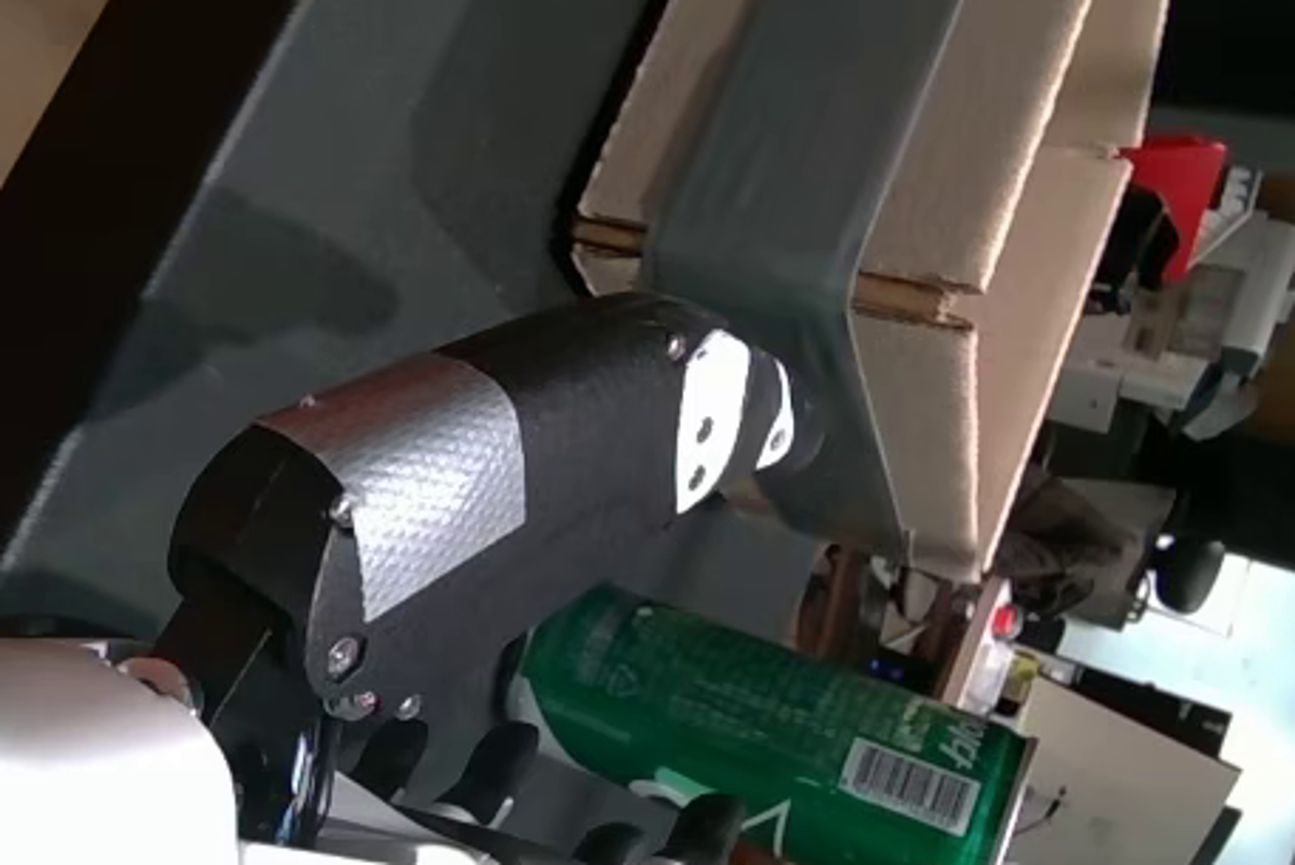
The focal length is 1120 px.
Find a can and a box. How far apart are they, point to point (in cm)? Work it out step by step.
Can: at (780, 741), depth ≈ 26.6 cm
Box: at (922, 131), depth ≈ 22.3 cm
Offset across the image ≈ 13.3 cm
Depth offset = 26.6 - 22.3 = 4.3 cm
Total distance = sqrt(offset across the image^2 + depth offset^2) = sqrt(13.3^2 + 4.3^2) = 14.0 cm
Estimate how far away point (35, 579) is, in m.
0.160
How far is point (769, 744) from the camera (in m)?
0.266
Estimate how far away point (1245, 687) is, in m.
5.073
